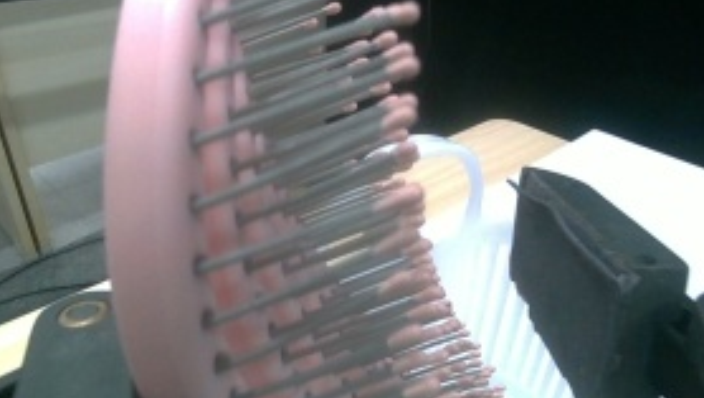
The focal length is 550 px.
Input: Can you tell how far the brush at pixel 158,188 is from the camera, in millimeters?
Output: 54 mm
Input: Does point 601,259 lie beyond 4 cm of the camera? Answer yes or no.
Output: Yes
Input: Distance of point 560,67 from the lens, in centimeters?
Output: 126.1 cm
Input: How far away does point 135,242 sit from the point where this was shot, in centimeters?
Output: 5.5 cm
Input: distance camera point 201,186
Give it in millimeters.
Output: 58 mm
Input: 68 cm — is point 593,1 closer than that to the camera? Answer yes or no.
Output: No
